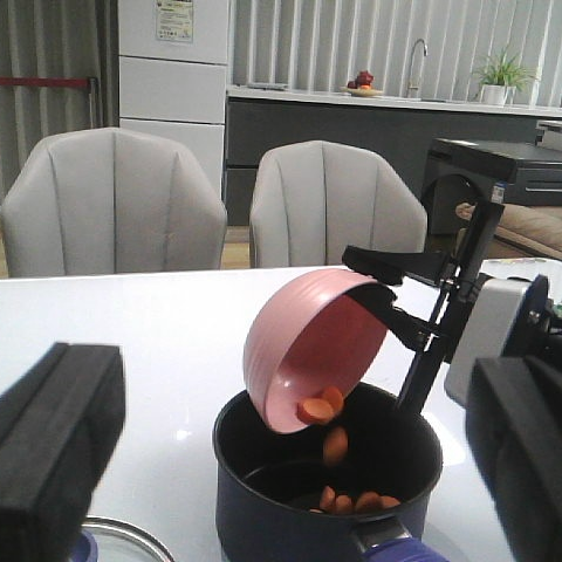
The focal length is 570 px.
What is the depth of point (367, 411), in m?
0.494
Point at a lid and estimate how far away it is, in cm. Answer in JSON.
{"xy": [109, 539], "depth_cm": 42.8}
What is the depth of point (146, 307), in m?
0.825
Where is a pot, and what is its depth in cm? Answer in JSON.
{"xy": [273, 474], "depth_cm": 50.5}
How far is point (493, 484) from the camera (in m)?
0.093
